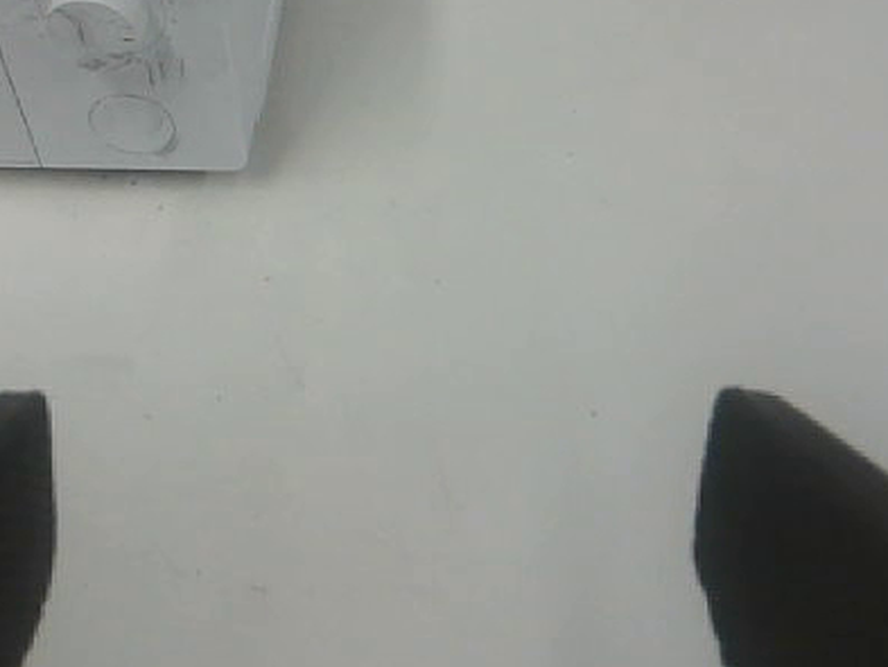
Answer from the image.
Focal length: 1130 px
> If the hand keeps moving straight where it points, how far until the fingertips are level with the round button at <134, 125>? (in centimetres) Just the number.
36
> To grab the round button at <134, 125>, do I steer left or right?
left
